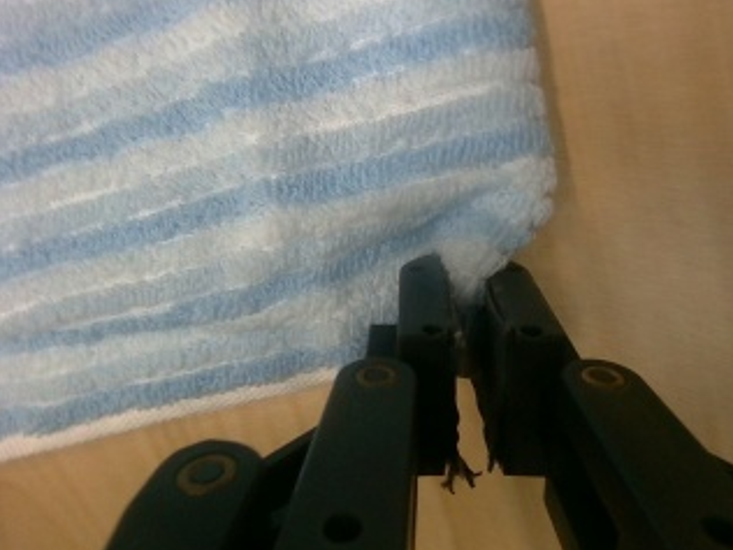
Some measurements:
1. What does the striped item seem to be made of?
It seems to be made of soft, fluffy terry fabric.
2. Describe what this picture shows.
A black gripper is pinching the corner of a blue and white striped cloth that lies on a light wooden surface.
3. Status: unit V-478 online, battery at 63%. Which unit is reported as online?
V-478
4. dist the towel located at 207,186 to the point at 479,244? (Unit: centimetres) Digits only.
5.0
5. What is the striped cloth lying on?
A light wooden surface
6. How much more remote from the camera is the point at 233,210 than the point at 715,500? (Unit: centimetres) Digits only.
4.5
